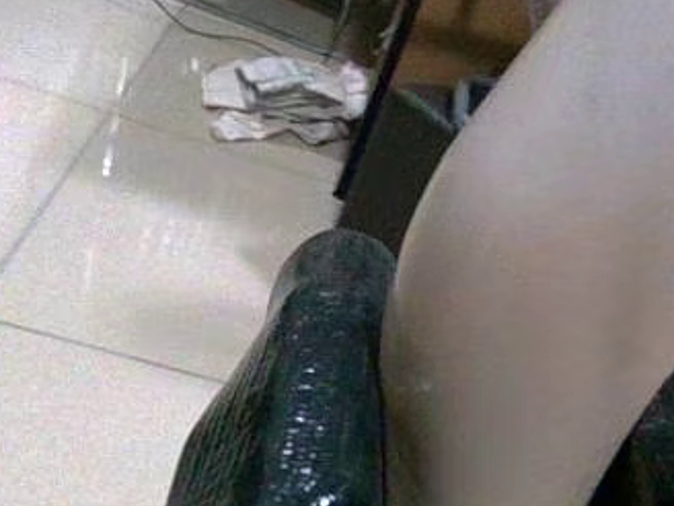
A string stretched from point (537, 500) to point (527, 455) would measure 0.4 centimeters.
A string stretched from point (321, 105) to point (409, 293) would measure 140.0 centimeters.
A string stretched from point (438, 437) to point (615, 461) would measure 1.4 centimeters.
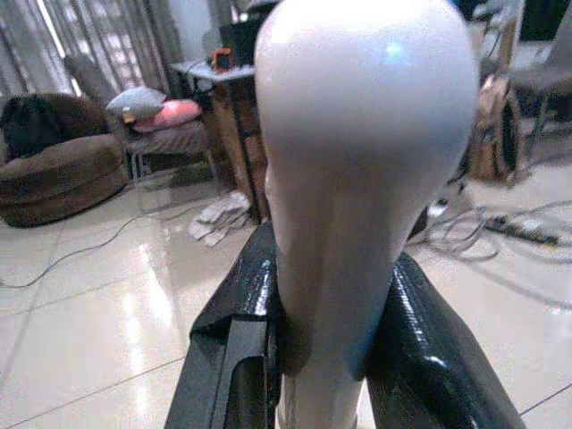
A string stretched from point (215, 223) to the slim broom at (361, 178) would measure 154.3 centimeters.
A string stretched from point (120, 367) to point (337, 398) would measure 115.0 centimeters.
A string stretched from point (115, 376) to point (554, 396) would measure 109.4 centimeters.
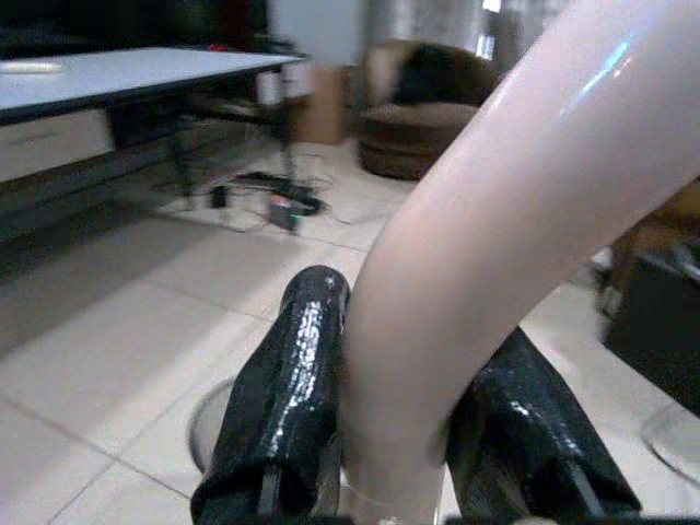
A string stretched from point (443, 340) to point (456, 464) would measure 2.0 centimeters.
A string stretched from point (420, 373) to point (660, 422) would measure 117.5 centimeters.
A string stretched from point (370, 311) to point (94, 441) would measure 108.4 centimeters.
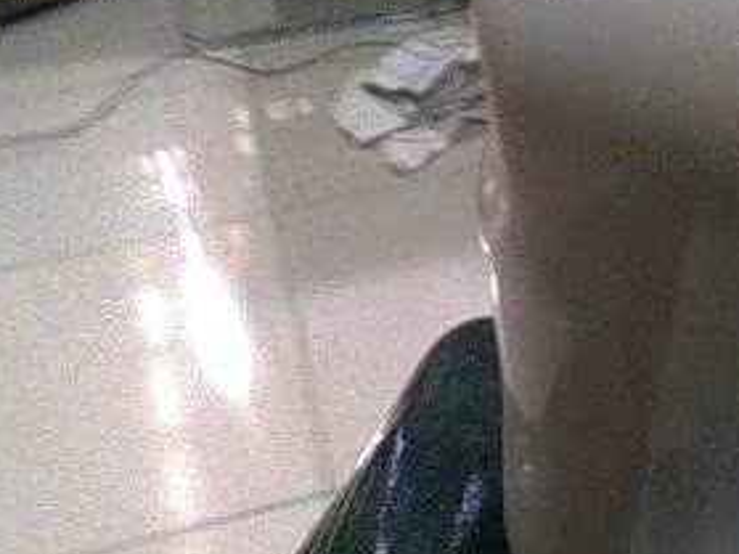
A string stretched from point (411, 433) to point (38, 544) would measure 104.1 centimeters.
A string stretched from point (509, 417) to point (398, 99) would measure 147.5 centimeters.
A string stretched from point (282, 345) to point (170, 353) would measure 12.2 centimeters.
